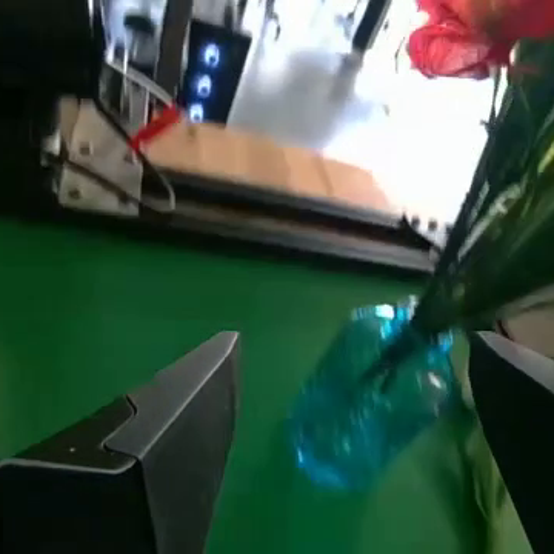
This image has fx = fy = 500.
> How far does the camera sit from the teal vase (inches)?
Approximately 9.5 inches.
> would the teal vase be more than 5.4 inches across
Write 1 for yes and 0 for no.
0
